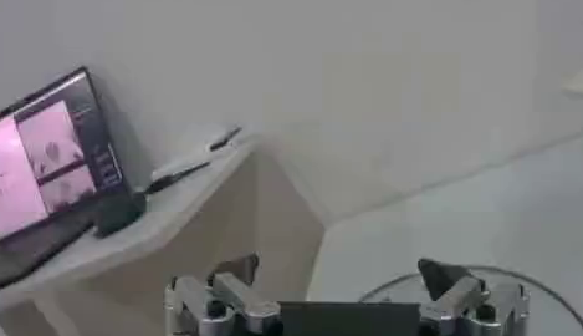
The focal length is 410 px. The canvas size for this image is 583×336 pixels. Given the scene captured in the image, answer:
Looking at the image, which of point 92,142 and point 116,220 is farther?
point 92,142

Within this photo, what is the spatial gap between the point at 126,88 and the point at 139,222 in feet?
1.16

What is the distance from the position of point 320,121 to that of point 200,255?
402 mm

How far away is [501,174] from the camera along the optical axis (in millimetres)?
629

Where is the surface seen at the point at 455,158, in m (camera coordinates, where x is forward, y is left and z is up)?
(0.682, -0.281, 0.016)

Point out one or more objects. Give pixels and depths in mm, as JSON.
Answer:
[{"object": "cover", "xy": [572, 332], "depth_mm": 339}, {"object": "laptop", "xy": [44, 156], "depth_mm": 816}]

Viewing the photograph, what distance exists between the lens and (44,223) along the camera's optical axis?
82.6 centimetres

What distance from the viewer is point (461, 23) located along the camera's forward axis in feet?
1.98

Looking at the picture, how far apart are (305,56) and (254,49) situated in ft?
0.29

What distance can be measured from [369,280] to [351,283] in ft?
0.10

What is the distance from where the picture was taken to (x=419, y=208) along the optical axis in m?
0.67

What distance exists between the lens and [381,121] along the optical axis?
69.2cm

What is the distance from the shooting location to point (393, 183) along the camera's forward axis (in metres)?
0.73

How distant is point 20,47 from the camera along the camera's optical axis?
2.656 feet

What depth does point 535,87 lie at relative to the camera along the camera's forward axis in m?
0.61

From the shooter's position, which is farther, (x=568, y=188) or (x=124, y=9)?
(x=124, y=9)

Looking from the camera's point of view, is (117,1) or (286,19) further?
(117,1)

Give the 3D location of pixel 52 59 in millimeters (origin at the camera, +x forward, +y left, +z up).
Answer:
(801, 450, 206)
